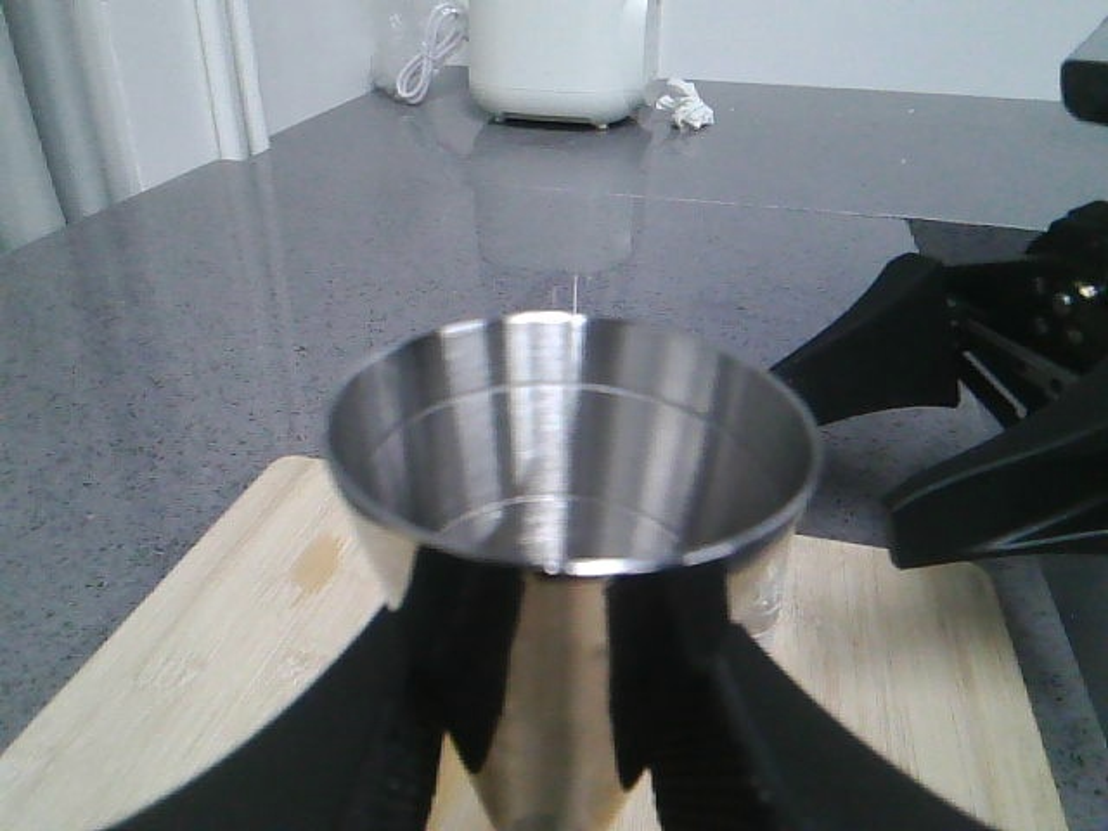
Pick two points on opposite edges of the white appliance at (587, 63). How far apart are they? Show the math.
Actual span ≈ 20.2 cm
Opposite edges: (470, 63), (651, 63)
Span in the image = 651 - 470 = 181 px
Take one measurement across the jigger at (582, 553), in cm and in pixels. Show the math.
Actual span ≈ 4.2 cm
Opposite edges: (402, 625), (818, 461)
Span in the image = √((818 - 402)² + (625 - 461)²) = 447 px
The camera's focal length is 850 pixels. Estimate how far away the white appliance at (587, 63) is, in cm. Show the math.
Depth = focal length × actual span / span in the image = 850 × 20.2 / 181 = 94.9 cm
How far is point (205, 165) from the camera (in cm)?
79.8
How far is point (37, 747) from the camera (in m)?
0.232
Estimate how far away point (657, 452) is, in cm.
10.6
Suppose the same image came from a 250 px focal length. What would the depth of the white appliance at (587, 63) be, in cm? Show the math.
Depth = focal length × actual span / span in the image = 250 × 20.2 / 181 = 27.9 cm
